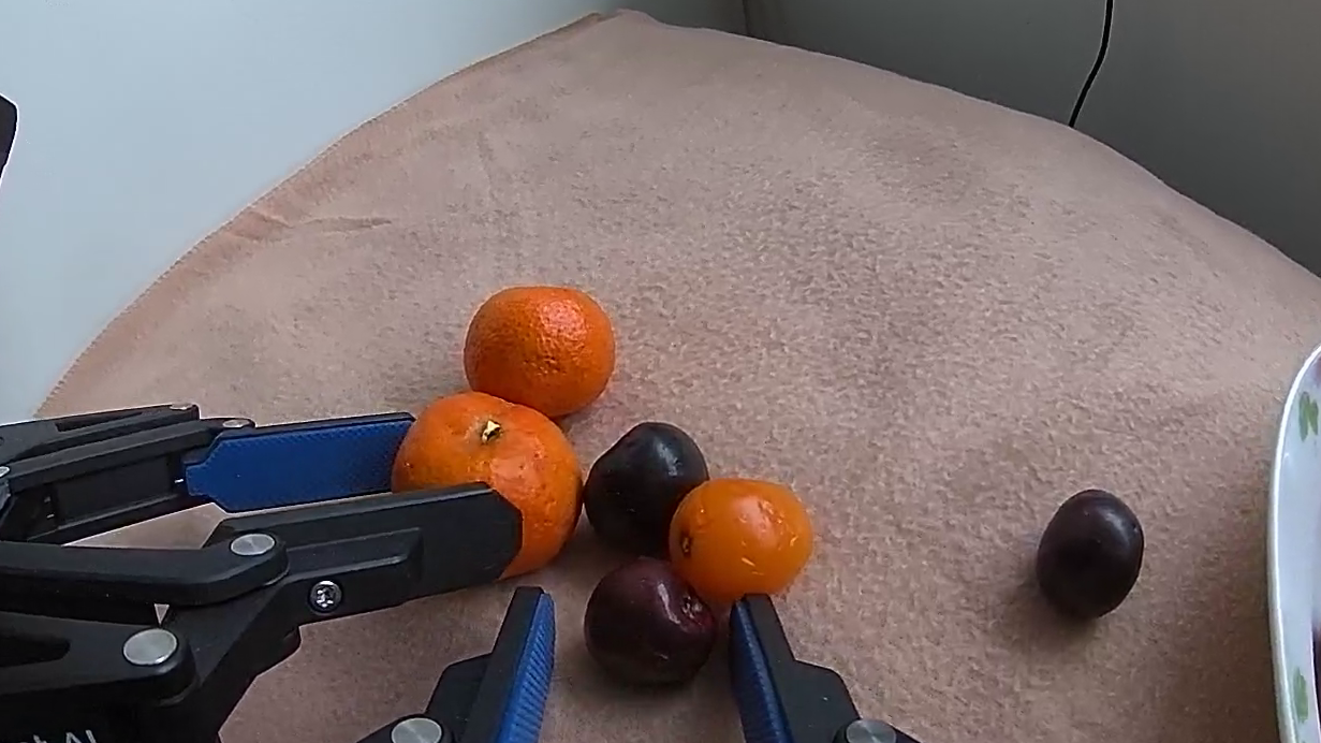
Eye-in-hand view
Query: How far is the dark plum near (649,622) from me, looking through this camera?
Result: 11.2 cm
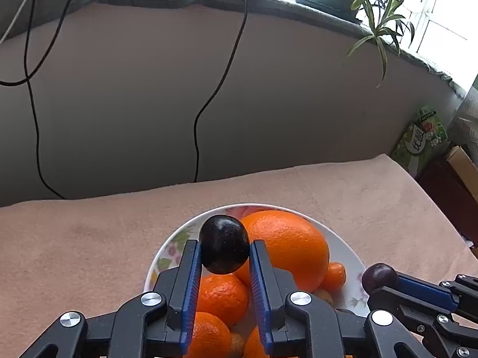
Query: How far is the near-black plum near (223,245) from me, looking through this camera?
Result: 11.5 cm
